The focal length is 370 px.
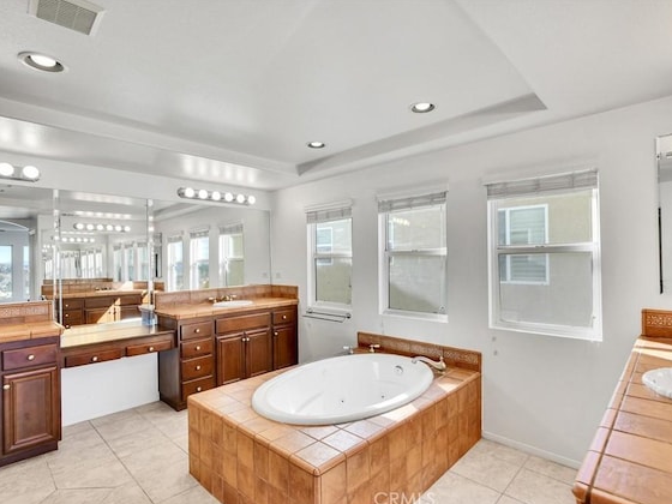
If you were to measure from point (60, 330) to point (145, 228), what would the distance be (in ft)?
4.36

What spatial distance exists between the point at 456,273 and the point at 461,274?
4cm

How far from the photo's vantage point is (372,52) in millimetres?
1842

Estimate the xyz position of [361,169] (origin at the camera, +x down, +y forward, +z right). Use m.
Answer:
(-0.84, 3.77, 0.27)

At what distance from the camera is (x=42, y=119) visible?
239cm

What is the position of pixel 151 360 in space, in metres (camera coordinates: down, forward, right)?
(1.12, 3.82, -1.89)

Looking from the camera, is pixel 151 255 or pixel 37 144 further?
pixel 151 255

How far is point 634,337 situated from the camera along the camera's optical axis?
2235 millimetres

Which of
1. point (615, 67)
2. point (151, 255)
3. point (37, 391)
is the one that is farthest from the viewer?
point (151, 255)

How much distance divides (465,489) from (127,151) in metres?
3.50

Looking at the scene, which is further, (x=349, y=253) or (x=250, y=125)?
(x=349, y=253)

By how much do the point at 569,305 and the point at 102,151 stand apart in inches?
149

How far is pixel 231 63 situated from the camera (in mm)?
1939

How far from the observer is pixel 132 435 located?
121 inches

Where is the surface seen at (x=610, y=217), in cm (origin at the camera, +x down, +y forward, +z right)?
(-22, 232, 175)

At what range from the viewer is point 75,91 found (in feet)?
7.31

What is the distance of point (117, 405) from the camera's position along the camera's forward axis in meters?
3.55

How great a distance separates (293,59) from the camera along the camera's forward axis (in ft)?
6.31

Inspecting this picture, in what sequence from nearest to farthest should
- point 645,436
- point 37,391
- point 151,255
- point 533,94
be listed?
1. point 645,436
2. point 533,94
3. point 37,391
4. point 151,255

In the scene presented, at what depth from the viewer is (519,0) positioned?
52.2 inches

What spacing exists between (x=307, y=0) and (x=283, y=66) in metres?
0.56

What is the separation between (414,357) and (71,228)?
130 inches

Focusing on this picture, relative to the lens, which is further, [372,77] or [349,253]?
[349,253]
